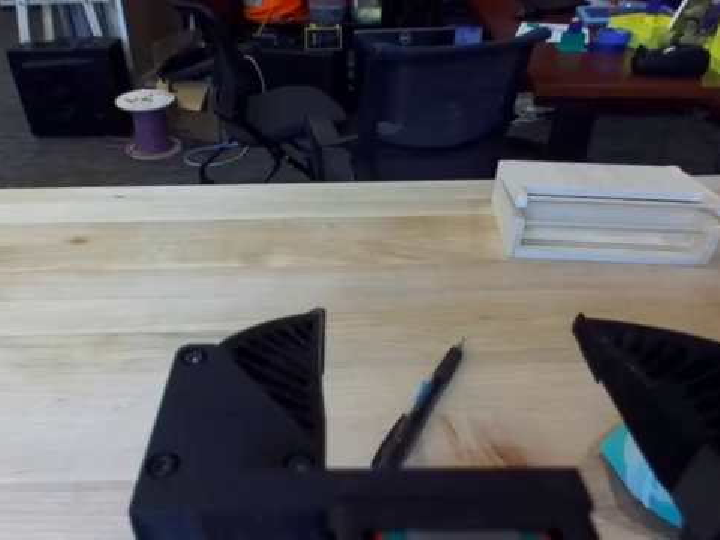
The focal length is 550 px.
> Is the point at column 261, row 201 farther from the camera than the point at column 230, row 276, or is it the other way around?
the point at column 261, row 201
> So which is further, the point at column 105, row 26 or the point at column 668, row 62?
the point at column 105, row 26
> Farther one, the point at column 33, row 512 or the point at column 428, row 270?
the point at column 428, row 270
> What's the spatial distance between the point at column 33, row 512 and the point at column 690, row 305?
around 48.7 centimetres
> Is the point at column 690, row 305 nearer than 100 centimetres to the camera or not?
yes
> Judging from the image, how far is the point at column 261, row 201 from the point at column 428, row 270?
around 19.8 centimetres
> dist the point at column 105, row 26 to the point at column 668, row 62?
around 288.7 centimetres
